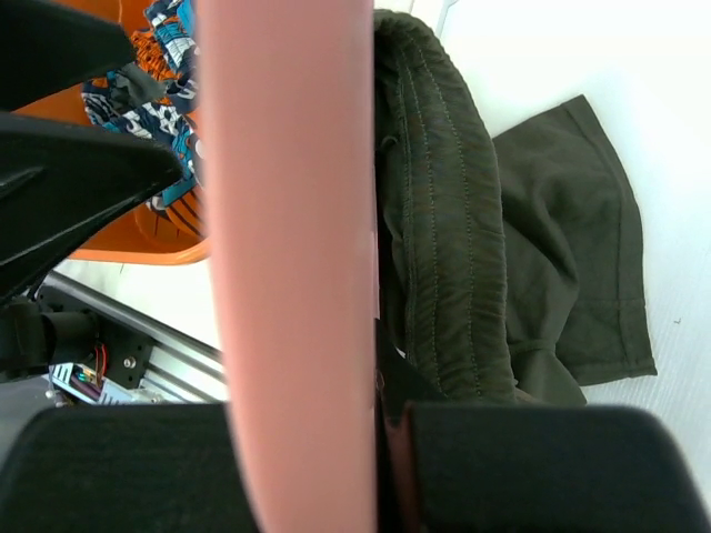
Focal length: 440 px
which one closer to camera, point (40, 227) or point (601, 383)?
point (40, 227)
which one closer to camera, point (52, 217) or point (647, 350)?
point (52, 217)
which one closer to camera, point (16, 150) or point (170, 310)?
point (16, 150)
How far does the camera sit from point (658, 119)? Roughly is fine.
about 360 mm
